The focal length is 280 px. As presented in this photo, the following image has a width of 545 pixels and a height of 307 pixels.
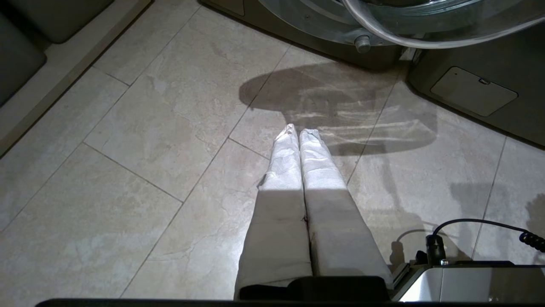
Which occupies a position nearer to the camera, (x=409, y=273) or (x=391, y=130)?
(x=409, y=273)

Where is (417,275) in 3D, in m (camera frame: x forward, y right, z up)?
(0.402, 0.213, -0.173)

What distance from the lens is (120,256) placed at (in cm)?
64.0

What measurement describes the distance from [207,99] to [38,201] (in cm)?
49.3

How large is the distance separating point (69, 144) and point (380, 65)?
2.871 feet

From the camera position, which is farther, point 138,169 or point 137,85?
point 137,85

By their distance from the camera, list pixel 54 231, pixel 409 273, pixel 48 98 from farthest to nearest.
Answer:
pixel 48 98
pixel 54 231
pixel 409 273

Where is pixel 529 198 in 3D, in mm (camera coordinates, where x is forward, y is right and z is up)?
(689, 645, -106)

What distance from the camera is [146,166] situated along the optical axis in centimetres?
71.7

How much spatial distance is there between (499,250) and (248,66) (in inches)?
31.44

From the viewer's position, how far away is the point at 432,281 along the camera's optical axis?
0.397m

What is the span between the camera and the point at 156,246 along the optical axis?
649 millimetres

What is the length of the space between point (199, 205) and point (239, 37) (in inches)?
20.78

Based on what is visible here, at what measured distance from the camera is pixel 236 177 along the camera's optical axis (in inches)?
27.99

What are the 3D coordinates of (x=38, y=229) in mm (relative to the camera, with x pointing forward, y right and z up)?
(662, -558, -174)

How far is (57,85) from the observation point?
29.78 inches

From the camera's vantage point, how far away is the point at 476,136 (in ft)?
2.457

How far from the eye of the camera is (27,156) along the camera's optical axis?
2.372 ft

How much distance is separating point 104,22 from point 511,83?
1.084 metres

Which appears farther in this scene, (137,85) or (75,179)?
(137,85)

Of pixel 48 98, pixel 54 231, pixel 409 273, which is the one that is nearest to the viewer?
pixel 409 273

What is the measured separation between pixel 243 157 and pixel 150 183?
243 mm

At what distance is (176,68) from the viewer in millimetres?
823
